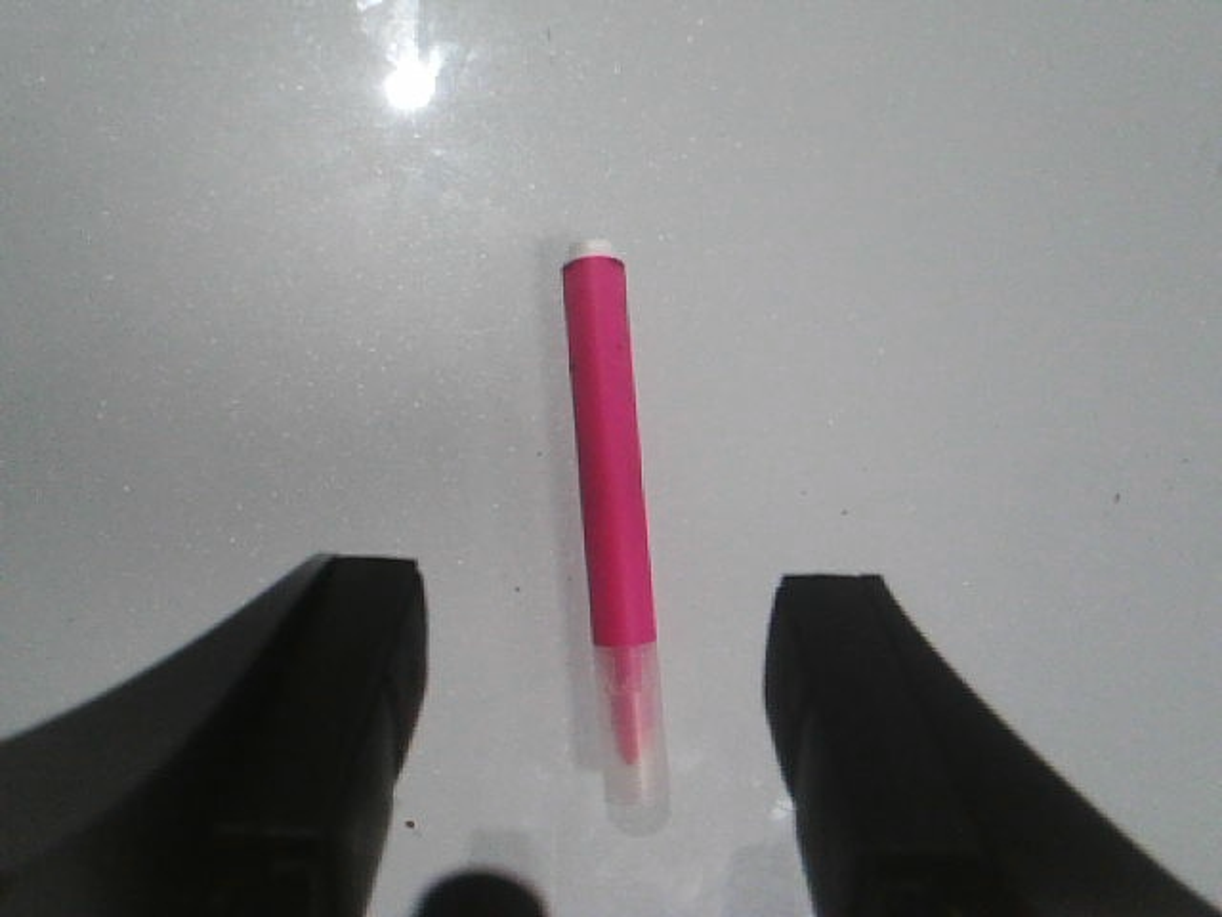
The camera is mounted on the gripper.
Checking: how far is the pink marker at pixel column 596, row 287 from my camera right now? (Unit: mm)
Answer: 224 millimetres
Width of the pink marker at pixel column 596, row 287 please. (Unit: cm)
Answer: 1.4 centimetres
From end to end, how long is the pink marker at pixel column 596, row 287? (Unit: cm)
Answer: 13.5 centimetres
